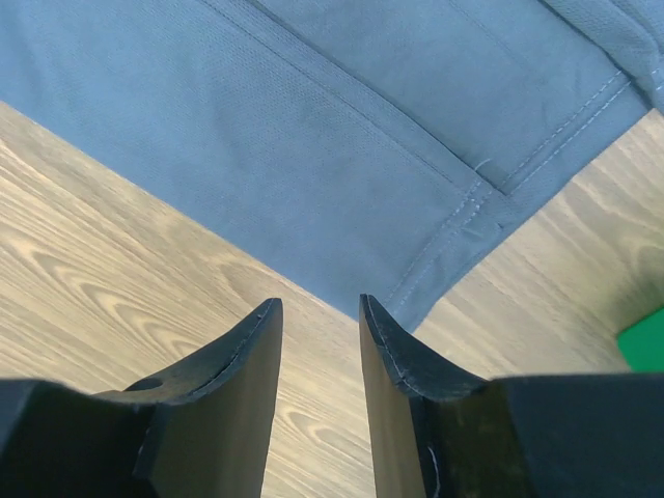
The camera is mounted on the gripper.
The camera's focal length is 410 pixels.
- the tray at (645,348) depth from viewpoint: 7.8 inches
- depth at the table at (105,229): 8.4 inches
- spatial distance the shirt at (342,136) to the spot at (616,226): 5.2 inches
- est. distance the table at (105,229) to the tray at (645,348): 11.0 inches
